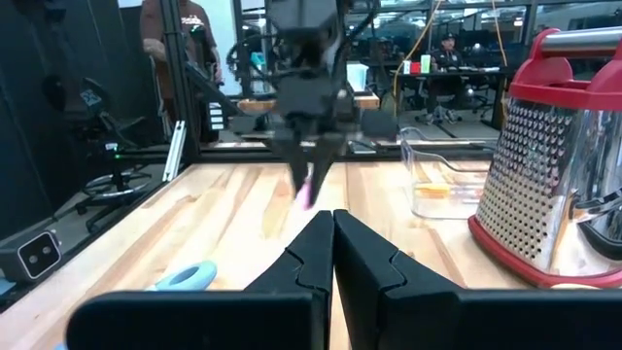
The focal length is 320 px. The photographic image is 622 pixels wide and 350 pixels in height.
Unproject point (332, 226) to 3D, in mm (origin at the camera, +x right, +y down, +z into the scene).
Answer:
(6, 14, 91)

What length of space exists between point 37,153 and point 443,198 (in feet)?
9.150

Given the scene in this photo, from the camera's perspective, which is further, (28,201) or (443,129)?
(443,129)

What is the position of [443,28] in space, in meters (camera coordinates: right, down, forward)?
(1.516, -1.678, 3.580)

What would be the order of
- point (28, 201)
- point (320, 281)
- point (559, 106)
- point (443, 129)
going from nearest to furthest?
point (320, 281), point (559, 106), point (28, 201), point (443, 129)

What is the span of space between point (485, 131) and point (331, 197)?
11.234ft

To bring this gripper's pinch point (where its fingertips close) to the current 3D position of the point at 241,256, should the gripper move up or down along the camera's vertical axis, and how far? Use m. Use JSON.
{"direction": "down", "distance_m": 0.087}

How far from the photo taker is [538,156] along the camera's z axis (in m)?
0.317

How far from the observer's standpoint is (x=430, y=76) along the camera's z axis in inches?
140.16

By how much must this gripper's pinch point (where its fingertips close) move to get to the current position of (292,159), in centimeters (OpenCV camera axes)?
(-3.2, -3.6, 24.5)

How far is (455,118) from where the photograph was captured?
3725 mm

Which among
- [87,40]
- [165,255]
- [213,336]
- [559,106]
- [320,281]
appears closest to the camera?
[213,336]

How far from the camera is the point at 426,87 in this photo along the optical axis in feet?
11.887

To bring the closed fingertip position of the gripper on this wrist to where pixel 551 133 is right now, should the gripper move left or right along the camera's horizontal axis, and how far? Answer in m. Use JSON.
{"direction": "right", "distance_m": 0.222}

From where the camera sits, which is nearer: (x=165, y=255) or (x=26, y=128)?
(x=165, y=255)

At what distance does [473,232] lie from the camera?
413 millimetres

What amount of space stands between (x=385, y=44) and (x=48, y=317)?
13.059 feet

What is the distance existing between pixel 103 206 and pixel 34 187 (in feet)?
1.502

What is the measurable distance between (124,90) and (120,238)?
10.841 ft

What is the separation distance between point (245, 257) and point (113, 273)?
162 millimetres

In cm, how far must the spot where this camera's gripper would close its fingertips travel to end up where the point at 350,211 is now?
41.4

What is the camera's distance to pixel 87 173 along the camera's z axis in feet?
8.824

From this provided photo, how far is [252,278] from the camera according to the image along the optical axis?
37.1 centimetres

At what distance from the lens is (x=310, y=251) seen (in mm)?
74

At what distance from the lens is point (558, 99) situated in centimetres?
29.5

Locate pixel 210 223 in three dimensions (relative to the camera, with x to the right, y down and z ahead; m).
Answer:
(-0.158, 0.075, 0.497)
